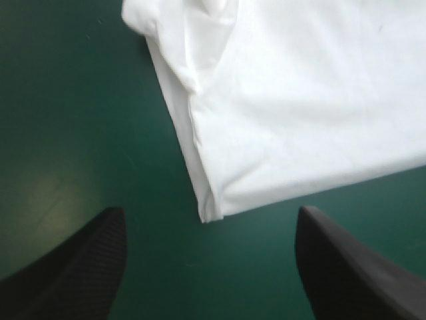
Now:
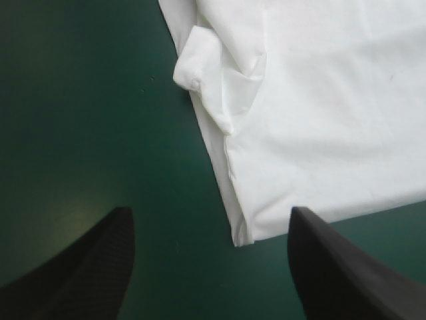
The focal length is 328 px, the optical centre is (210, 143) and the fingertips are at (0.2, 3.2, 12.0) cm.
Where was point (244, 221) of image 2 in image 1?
[212, 195]
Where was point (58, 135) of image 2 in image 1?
out of view
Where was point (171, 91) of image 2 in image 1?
[124, 37]
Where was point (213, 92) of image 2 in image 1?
[174, 38]
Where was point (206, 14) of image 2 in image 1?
out of view
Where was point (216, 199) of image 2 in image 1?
[180, 168]
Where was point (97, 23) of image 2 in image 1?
out of view
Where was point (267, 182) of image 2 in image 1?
[238, 150]
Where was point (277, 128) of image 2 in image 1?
[250, 86]
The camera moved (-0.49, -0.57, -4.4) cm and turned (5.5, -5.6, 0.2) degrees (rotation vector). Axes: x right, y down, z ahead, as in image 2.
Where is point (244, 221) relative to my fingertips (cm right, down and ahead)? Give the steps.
Same point in image 1: (212, 195)
Lens distortion: small
With the camera's turn undone = (212, 195) rotated by (-5.5, 5.6, -0.2) degrees = (245, 228)
Parallax in y = 228 - 221 = 7 px, too small to triangulate
Depth by eye ≈ 27.6 cm
Right of the camera = (x - centre x) × depth / focal length = (244 - 210) × 27.6 / 328 = 2.9 cm
Down from the camera = (y - centre y) × depth / focal length = (221 - 143) × 27.6 / 328 = 6.6 cm
Offset = (right, down, depth) - fingertips = (2.9, 6.6, 27.6) - (0.2, 3.2, 12.0) = (2.7, 3.4, 15.6) cm
Would closing now pinch that exact spot? no
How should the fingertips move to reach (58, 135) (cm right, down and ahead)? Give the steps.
Same point in image 1: out of view, so can't triangulate
Depth by eye ≈ 29.3 cm
Right of the camera ≈ -13.4 cm
Down from the camera ≈ -0.7 cm
Offset = (right, down, depth) - fingertips = (-13.4, -0.7, 29.3) - (0.2, 3.2, 12.0) = (-13.6, -3.9, 17.3) cm
Would closing now pinch that exact spot? no
